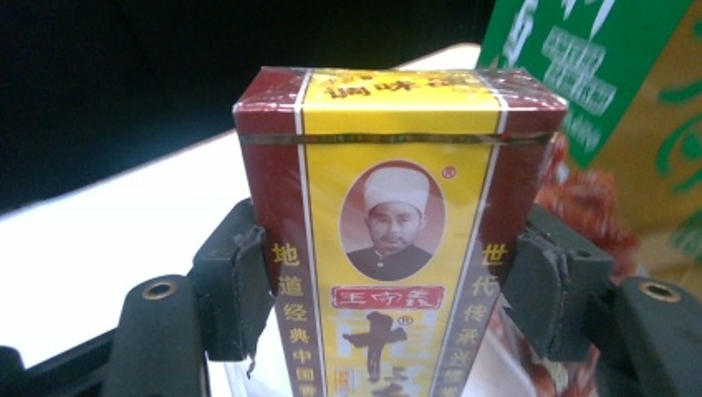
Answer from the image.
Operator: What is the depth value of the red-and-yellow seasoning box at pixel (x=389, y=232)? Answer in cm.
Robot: 7.9 cm
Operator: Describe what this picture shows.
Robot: A gripper's dark fingers are around a red and yellow box with Chinese writing, with a white surface and other colourful packages behind it.
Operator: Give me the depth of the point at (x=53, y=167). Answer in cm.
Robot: 97.8 cm
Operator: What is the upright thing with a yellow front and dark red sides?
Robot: A box of seasoning
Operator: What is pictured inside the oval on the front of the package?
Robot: The oval shows a portrait of a man wearing a white cap.
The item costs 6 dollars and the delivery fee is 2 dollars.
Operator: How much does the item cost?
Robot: 6 dollars
